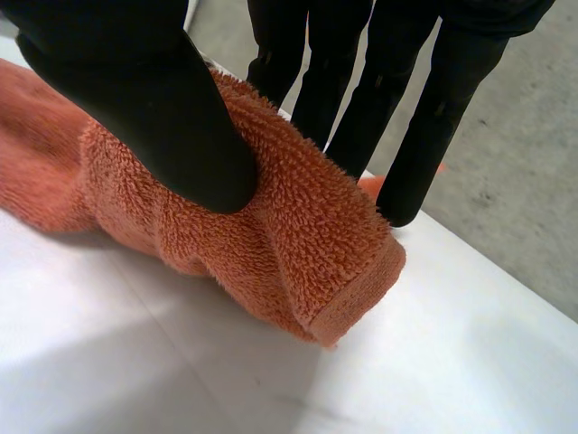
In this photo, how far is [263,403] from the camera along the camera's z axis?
0.496 ft

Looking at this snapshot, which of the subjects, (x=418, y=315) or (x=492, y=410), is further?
(x=418, y=315)

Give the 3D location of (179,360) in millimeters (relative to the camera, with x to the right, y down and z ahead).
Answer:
(-45, 61, 148)

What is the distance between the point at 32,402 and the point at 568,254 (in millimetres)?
635

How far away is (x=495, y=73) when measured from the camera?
535 mm

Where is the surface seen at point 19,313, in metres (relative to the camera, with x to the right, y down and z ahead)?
(-0.101, 0.037, 0.133)

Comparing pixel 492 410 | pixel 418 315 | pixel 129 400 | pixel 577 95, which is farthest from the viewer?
pixel 577 95

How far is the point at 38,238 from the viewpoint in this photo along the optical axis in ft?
0.536

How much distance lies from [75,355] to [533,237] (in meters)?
0.605

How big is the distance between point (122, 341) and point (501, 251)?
1.911 feet

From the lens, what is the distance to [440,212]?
0.603 meters

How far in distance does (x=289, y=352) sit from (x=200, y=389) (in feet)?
0.171

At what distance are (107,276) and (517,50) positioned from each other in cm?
61.5

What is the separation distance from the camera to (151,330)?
0.152 metres

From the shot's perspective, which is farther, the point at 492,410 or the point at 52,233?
the point at 492,410

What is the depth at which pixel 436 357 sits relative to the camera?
24.6 cm

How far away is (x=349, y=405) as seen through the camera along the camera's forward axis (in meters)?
0.175

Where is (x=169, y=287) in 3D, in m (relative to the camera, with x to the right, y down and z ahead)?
(-0.057, 0.036, 0.175)

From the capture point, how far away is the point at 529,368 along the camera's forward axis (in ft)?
0.991

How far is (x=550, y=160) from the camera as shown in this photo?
509 mm

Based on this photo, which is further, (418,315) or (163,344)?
(418,315)

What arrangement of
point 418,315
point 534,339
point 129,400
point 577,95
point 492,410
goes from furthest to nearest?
point 577,95
point 534,339
point 418,315
point 492,410
point 129,400

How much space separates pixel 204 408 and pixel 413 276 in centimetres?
26.4
